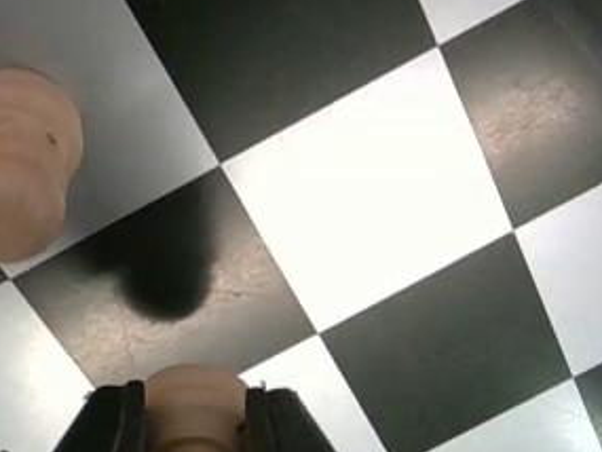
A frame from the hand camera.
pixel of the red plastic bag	Not visible
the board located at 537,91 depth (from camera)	113 millimetres
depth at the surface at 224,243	112 millimetres
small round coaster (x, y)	Small round coaster not found
